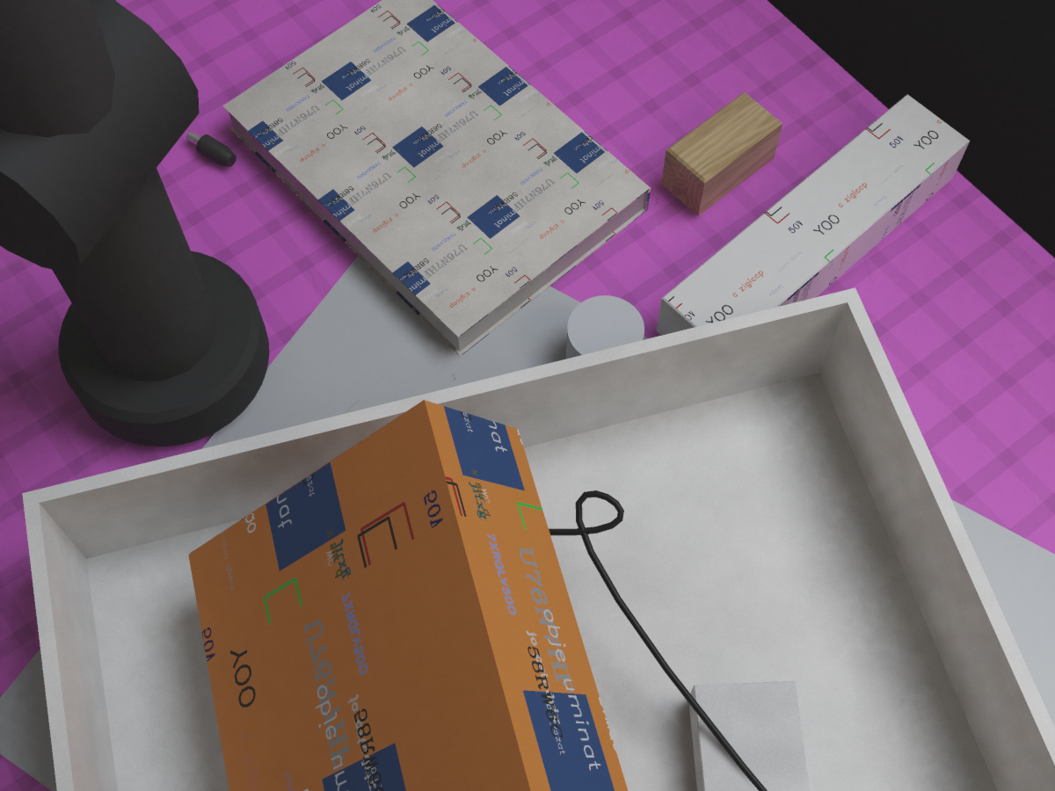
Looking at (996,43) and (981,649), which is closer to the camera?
(981,649)

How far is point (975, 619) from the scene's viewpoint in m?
0.596

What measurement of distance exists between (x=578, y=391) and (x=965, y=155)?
465 millimetres

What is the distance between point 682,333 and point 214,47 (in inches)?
14.50

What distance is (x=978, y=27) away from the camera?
89.6cm

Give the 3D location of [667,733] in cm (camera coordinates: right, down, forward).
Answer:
(6.5, 15.7, 63.2)

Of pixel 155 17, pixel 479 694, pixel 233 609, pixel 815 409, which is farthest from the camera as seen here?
pixel 155 17

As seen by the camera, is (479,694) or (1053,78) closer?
(479,694)

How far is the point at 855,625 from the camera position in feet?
2.150

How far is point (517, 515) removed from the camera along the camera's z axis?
0.564 metres

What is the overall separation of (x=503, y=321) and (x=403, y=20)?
0.204 meters

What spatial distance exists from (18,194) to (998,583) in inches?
18.92

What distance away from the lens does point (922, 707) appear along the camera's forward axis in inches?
25.07

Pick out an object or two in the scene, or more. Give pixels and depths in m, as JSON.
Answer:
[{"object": "plug", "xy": [213, 149], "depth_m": 0.777}]

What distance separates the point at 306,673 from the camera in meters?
0.560

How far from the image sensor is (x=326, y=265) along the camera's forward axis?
29.71 inches

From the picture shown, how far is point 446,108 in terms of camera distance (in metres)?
0.776

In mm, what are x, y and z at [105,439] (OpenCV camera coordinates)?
(-220, 23, 707)
